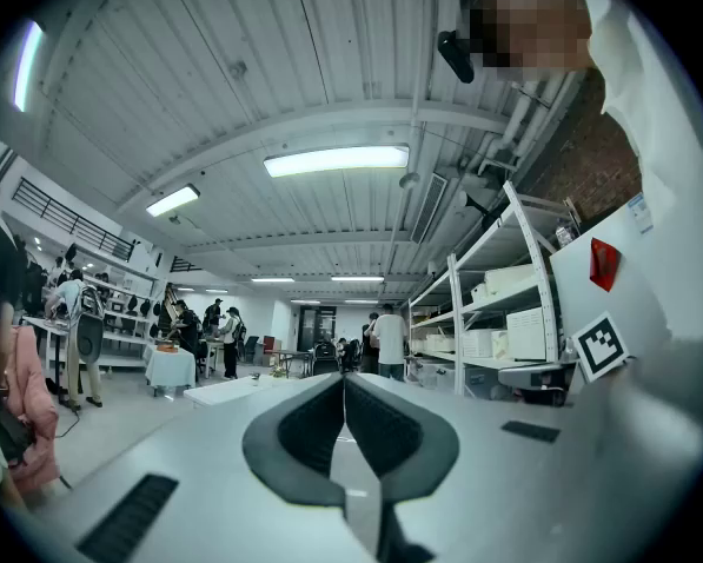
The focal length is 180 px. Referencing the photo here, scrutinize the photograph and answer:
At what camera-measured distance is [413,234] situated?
251.9 cm

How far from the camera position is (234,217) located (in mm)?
2492

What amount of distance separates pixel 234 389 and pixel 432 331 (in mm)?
3575

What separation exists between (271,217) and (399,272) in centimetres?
339.6

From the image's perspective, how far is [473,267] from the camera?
1.576m

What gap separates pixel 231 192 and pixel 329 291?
3.661 metres

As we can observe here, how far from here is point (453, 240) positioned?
2.421 meters

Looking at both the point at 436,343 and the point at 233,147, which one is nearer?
the point at 233,147

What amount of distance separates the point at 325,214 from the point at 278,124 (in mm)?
1506

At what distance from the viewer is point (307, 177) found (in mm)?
1855

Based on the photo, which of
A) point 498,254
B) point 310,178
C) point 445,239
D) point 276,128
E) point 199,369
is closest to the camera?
point 276,128

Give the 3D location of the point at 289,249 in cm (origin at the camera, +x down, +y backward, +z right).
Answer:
(-68.6, -355.4, -130.3)

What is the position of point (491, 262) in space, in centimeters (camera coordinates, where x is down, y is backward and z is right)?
(-18.2, -142.5, 130.1)

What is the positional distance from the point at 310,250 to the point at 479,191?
9.998 ft

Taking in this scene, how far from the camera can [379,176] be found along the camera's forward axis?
5.995 ft

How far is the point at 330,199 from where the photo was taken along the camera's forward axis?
2.226 metres

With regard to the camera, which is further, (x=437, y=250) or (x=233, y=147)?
(x=437, y=250)

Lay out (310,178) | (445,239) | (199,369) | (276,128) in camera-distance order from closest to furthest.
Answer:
(276,128) < (310,178) < (445,239) < (199,369)

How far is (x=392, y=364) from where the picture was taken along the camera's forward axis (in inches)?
101.29

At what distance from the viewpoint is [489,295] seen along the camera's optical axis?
3.666 ft

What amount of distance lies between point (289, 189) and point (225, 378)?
393.2cm

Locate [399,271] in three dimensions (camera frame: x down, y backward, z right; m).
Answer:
(-0.262, -4.571, 1.261)

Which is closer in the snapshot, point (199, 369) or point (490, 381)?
point (490, 381)
